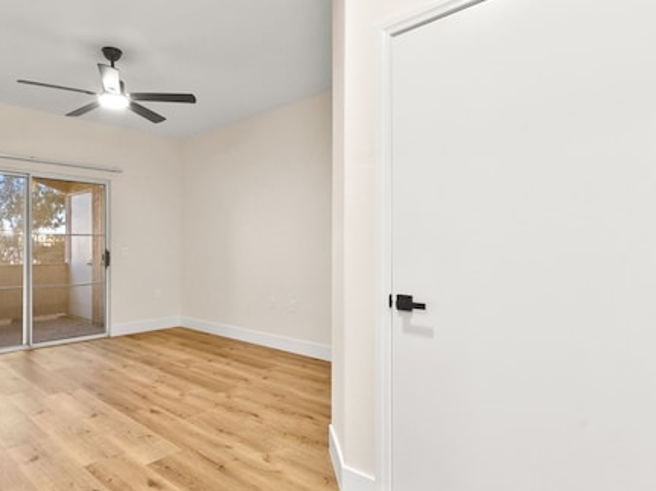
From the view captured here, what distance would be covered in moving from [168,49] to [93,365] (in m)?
3.08

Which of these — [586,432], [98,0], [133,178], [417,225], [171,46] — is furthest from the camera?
[133,178]

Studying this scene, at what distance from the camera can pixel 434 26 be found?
177 cm

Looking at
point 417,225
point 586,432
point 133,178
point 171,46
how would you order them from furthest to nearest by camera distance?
point 133,178 → point 171,46 → point 417,225 → point 586,432

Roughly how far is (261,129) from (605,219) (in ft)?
13.7

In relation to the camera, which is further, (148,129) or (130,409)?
(148,129)

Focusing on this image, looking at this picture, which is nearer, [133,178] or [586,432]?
[586,432]

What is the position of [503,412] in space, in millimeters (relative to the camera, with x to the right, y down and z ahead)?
(635, 625, 1607)

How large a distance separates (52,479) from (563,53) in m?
2.92

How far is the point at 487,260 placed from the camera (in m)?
1.64

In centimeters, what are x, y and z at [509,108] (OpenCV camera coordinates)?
(65, -50, 160)

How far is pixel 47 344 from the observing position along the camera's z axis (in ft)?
14.5

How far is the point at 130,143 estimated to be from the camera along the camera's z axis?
5.29 m

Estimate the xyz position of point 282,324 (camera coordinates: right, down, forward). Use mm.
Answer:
(-574, 939, 4751)

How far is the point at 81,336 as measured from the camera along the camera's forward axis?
4.77 metres

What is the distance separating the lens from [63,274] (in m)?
4.78

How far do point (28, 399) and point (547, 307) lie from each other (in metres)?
3.53

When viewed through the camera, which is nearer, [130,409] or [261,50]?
[130,409]

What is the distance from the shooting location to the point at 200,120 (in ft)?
16.7

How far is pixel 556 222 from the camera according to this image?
1518 millimetres

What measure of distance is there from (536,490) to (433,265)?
2.85 feet

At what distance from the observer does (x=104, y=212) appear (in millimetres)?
5038

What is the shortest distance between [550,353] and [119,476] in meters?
2.08
